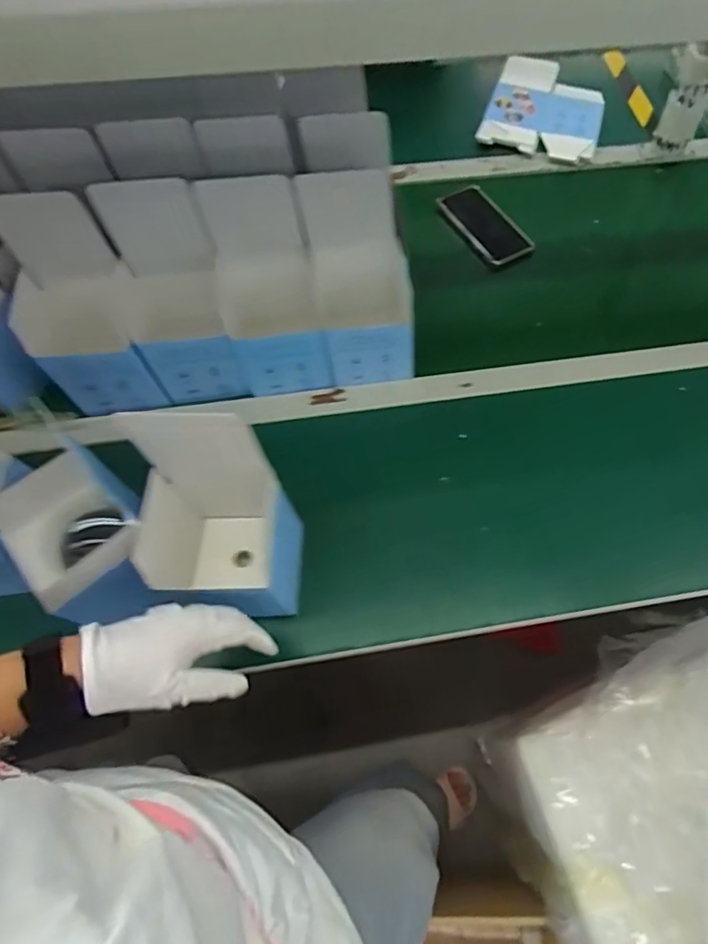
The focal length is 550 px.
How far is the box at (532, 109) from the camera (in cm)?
100.4
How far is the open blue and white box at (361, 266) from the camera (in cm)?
65.0
